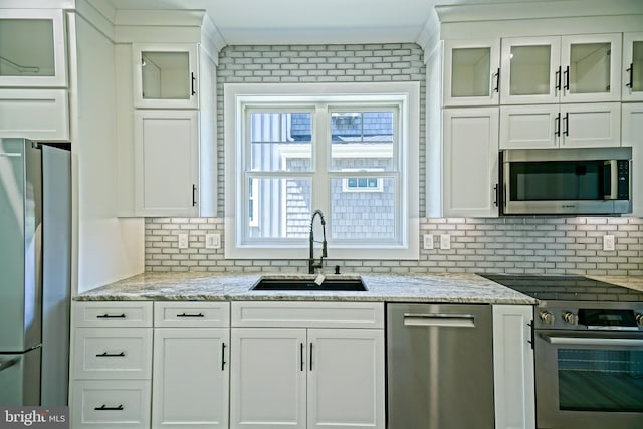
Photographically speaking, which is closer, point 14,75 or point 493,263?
point 14,75

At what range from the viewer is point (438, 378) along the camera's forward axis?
2043 millimetres

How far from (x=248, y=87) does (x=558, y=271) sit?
2.69 metres

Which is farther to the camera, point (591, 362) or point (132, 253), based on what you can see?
point (132, 253)

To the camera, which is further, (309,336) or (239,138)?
(239,138)

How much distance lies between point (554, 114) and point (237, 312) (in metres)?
2.33

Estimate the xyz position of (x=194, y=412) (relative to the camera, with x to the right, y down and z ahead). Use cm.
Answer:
(-72, 112, 211)

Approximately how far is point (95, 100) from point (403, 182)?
2.17m

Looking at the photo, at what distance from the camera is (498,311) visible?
6.73 feet

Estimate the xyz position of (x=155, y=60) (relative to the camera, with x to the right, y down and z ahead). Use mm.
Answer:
(-1136, -1050, 2551)

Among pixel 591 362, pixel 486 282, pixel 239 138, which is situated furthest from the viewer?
pixel 239 138

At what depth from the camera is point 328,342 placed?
2.11 meters

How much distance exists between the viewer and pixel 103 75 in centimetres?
238

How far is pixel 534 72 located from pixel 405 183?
1109 mm

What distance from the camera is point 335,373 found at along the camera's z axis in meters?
2.10

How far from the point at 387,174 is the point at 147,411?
2239 millimetres

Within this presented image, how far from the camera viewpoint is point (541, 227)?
2.77 metres

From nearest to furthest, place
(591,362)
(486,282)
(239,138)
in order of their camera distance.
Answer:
(591,362) < (486,282) < (239,138)

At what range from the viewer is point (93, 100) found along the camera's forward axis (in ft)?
7.48

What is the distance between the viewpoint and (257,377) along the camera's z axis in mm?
2111

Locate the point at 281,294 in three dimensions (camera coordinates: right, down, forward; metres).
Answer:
(-0.23, 0.46, 2.14)

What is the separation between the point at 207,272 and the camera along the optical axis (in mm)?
2855

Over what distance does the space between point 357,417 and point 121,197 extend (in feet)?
6.67
